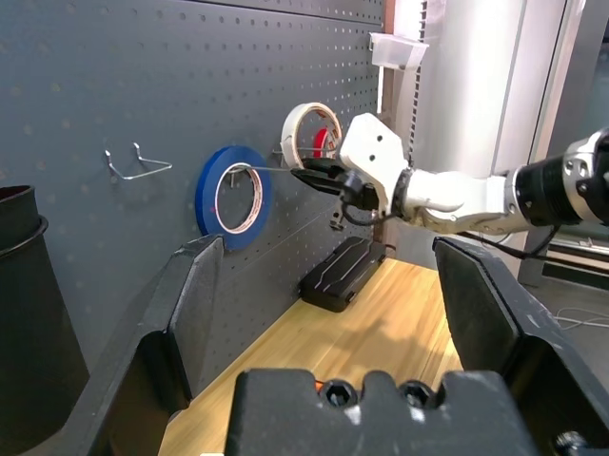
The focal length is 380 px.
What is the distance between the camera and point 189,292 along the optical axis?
9.7 centimetres

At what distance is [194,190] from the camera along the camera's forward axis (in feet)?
1.262

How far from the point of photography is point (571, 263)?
185.4 centimetres

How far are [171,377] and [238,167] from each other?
0.348 m

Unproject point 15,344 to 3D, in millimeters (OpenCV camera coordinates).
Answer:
(-131, 52, 170)

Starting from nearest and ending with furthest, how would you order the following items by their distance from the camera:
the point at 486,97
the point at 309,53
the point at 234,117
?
1. the point at 234,117
2. the point at 309,53
3. the point at 486,97

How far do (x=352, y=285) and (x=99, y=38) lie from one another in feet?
1.513

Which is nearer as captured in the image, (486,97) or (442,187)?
(442,187)

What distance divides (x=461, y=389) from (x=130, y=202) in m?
0.322

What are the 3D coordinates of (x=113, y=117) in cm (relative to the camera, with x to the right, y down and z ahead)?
(-15.2, -9.1, 30.0)

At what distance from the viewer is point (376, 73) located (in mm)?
726

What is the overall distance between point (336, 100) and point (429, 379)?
43.3 centimetres

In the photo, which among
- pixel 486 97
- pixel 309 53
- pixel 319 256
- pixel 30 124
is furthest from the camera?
pixel 486 97

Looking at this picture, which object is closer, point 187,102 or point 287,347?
point 187,102

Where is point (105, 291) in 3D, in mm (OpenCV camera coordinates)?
(-169, 52, 319)

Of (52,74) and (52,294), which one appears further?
(52,74)

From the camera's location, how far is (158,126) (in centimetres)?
33.6

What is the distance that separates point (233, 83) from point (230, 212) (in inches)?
5.57

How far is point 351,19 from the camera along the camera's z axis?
601 millimetres

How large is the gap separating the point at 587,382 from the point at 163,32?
367 millimetres

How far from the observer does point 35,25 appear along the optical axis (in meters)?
0.245

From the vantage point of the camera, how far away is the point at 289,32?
47.1cm

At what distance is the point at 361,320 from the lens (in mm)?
574
